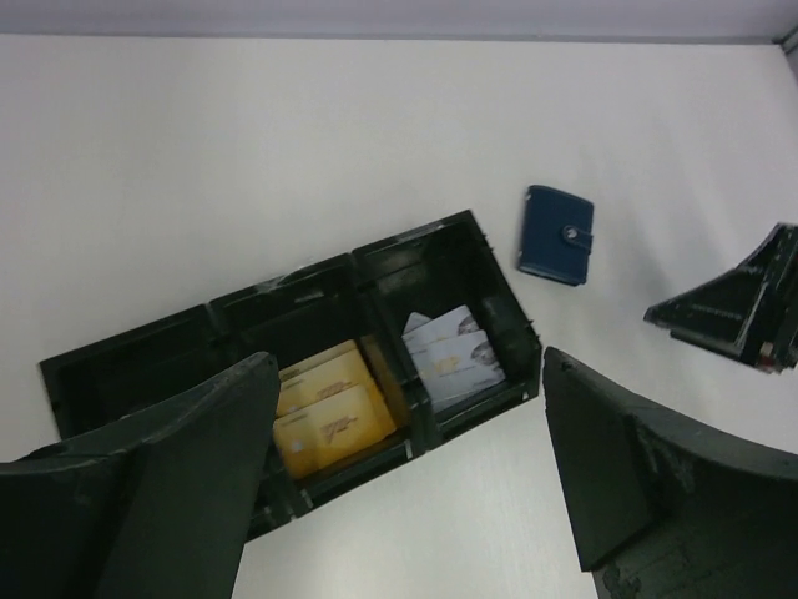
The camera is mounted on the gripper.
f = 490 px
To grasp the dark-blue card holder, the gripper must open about 8 centimetres.
